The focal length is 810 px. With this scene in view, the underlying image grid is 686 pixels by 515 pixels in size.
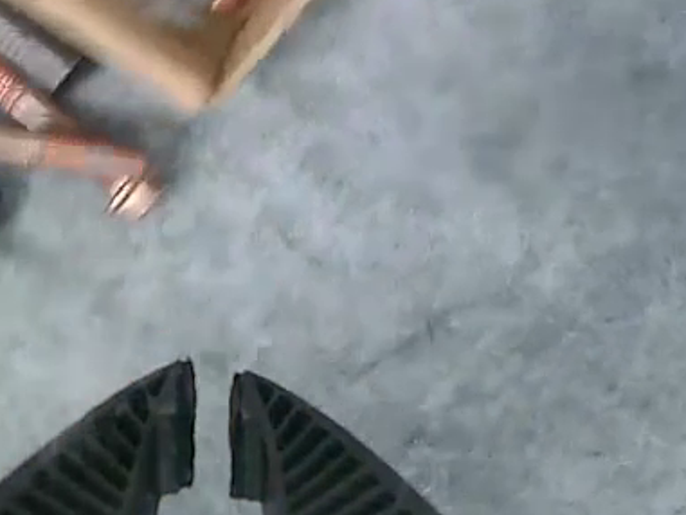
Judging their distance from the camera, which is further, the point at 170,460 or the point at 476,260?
the point at 476,260

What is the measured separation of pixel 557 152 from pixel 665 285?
56 millimetres

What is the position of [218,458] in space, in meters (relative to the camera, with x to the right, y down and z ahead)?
(-0.040, 0.064, 0.257)

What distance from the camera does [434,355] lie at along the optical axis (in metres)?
0.258

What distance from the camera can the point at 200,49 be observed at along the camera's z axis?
20.5 cm

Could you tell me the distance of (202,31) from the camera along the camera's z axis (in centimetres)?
20.9

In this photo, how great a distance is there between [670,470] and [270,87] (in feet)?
0.599

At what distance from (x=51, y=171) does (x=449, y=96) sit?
0.381 ft

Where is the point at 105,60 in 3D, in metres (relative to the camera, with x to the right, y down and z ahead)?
(-0.066, -0.055, 0.220)

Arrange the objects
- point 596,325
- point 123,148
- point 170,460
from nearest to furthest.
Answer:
1. point 170,460
2. point 123,148
3. point 596,325

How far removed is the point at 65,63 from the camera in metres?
0.205

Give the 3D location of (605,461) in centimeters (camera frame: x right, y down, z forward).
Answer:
(8.6, 6.7, 27.6)

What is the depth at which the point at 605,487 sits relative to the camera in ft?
0.915

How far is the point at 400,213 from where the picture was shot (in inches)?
9.61

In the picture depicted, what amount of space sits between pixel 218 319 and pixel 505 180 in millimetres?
95

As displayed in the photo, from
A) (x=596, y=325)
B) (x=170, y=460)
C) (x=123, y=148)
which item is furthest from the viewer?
(x=596, y=325)

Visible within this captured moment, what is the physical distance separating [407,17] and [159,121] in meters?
0.076

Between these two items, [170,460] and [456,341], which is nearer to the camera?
[170,460]

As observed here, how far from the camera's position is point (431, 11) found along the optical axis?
0.230 m

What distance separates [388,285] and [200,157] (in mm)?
69

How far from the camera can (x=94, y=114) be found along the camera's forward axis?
0.734ft

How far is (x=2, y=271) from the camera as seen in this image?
0.759ft
